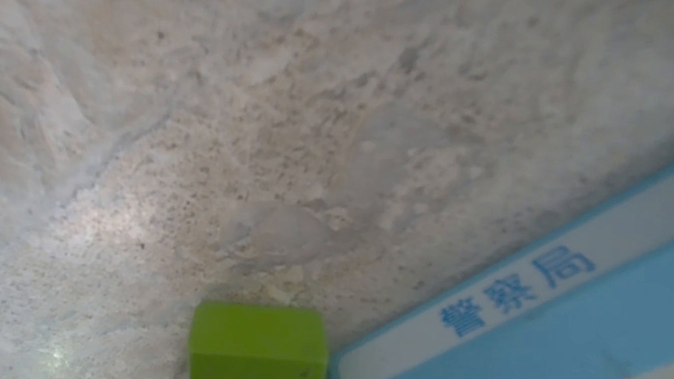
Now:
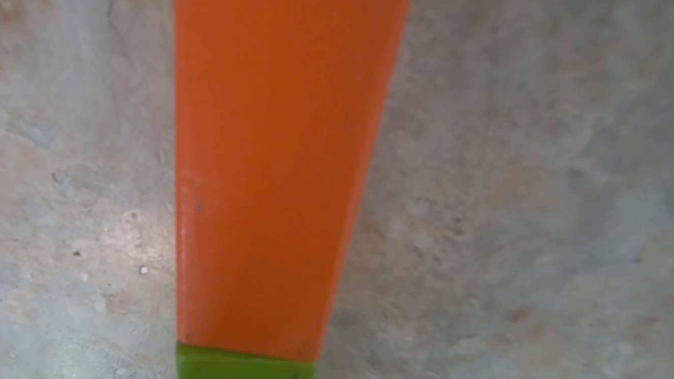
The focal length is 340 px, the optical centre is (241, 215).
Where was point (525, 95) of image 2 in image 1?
out of view
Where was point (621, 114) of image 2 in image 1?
out of view
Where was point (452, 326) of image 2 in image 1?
out of view
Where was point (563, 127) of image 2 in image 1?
out of view
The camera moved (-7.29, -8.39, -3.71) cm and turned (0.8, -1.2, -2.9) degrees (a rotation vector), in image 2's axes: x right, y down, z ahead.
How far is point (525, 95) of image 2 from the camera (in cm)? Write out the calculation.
Match in image 1: out of view, so can't triangulate
Depth ~ 6.0 cm
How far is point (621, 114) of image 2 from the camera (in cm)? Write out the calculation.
Match in image 1: out of view, so can't triangulate
Depth ~ 6.0 cm
